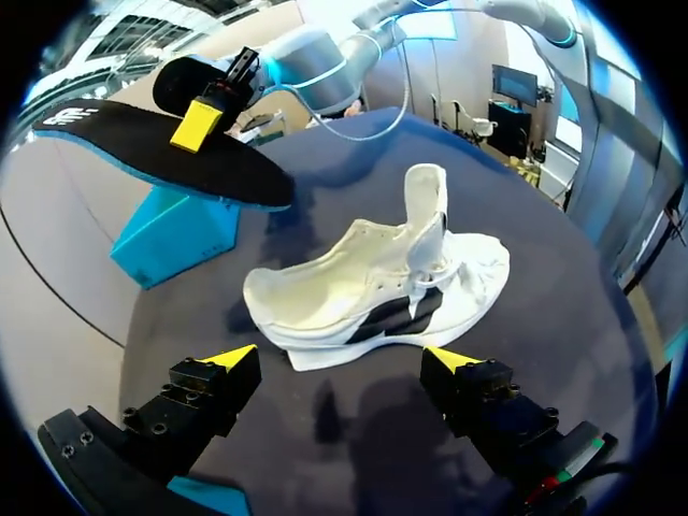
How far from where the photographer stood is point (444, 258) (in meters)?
0.181

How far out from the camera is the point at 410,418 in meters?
0.180

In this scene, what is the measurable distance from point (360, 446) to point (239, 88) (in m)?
0.360

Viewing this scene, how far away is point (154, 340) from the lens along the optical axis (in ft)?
1.003

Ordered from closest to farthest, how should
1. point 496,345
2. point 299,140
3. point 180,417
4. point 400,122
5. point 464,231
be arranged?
point 180,417 → point 496,345 → point 464,231 → point 400,122 → point 299,140

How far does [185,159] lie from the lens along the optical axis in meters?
0.101

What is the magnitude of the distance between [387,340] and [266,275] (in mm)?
135

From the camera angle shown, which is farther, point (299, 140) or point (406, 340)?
point (299, 140)

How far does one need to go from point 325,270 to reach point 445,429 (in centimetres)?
20.3

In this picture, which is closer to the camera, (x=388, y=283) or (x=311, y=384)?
(x=388, y=283)

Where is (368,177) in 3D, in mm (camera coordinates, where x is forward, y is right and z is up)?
(463, 57, 184)

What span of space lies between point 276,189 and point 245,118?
2124 millimetres

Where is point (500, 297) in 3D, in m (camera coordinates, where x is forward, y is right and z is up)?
(0.234, 0.200, -0.042)

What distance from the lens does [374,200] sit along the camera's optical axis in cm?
40.6

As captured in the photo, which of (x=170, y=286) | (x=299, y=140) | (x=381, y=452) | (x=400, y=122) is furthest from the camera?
(x=299, y=140)

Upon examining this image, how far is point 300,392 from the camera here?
22.0cm

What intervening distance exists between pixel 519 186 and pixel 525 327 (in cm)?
32.5

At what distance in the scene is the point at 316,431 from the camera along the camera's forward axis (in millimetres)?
189

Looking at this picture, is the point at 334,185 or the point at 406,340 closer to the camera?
the point at 406,340

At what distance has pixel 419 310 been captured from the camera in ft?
0.627

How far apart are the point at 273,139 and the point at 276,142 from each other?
131.4 cm

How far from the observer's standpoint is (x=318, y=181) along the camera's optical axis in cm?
49.9

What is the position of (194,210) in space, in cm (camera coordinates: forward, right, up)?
(32.4, -25.4, 9.2)
